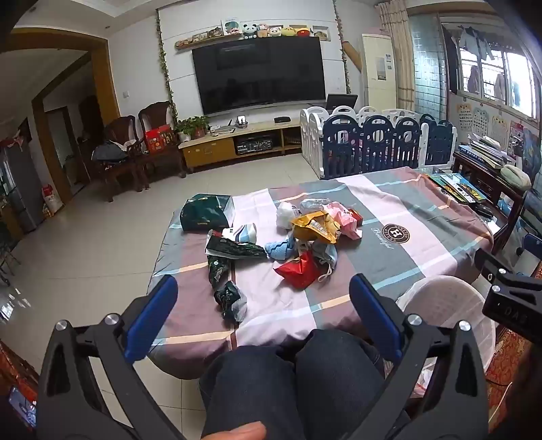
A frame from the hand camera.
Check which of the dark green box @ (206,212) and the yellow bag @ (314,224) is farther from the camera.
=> the dark green box
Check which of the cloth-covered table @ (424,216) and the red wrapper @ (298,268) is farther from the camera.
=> the cloth-covered table
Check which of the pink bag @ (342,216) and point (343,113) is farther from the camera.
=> point (343,113)
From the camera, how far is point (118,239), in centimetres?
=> around 160.7 centimetres
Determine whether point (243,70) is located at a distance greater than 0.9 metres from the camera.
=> yes
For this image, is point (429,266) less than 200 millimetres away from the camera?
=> no
